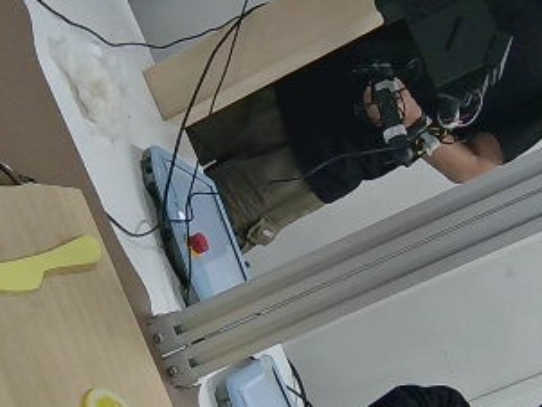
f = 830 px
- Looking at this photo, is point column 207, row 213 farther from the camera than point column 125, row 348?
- yes
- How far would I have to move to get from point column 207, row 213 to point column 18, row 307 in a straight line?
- 75.1 cm
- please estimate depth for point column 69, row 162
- 76.3 cm
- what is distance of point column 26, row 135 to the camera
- 71.2 cm
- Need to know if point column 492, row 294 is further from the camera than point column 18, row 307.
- yes
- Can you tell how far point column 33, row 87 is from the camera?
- 76.3 cm
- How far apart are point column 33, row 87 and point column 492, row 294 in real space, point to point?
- 202.3 cm
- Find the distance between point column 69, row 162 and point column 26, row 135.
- 6.0 cm
